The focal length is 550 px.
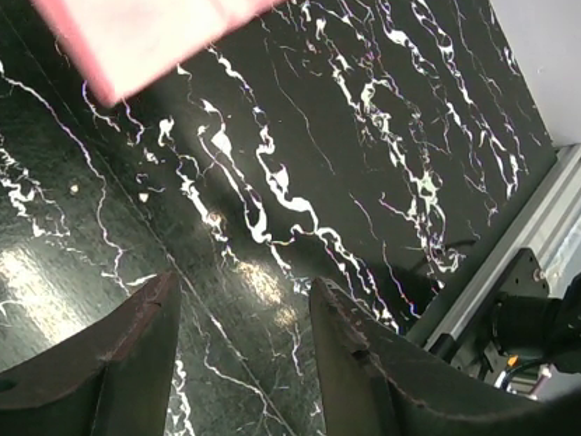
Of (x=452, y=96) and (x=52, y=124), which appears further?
(x=452, y=96)

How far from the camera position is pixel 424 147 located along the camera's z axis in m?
0.57

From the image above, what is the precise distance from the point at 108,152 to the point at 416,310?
13.11 inches

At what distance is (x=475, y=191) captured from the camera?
24.33 inches

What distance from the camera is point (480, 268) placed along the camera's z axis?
616 millimetres

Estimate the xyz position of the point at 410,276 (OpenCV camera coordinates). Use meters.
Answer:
(0.117, 0.058, 0.544)

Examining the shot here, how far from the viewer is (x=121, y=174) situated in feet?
1.22

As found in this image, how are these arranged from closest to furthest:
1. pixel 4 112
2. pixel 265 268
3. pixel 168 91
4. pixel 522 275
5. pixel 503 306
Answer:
pixel 4 112
pixel 168 91
pixel 265 268
pixel 503 306
pixel 522 275

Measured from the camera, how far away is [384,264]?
1.713 feet

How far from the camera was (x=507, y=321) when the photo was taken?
581mm

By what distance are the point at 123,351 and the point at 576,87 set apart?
2.533 ft

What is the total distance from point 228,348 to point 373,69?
0.985 ft

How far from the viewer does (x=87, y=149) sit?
0.36m

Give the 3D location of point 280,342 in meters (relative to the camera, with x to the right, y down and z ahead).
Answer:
(-0.008, 0.101, 0.444)

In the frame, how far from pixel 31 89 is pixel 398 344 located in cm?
32.4

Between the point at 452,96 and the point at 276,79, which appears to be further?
the point at 452,96

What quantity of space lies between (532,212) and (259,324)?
1.372ft

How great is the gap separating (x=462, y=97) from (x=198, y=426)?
0.45 metres

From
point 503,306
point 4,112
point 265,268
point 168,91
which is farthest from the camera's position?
point 503,306

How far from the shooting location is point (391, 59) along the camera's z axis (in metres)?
0.55

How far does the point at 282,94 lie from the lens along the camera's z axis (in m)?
0.47

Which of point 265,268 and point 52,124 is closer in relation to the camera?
point 52,124

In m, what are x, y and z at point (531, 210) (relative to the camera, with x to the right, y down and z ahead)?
(0.294, -0.008, 0.687)
